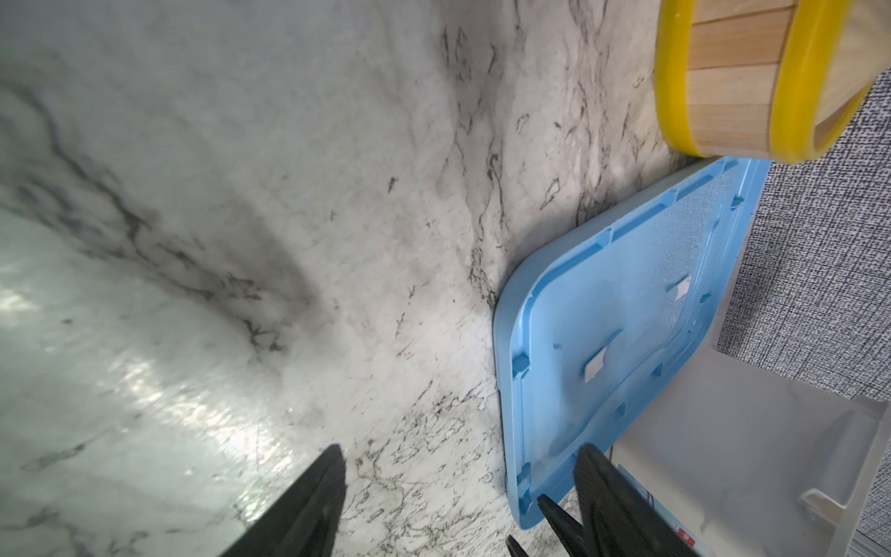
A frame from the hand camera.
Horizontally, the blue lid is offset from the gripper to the right.
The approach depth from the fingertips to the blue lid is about 131 mm.
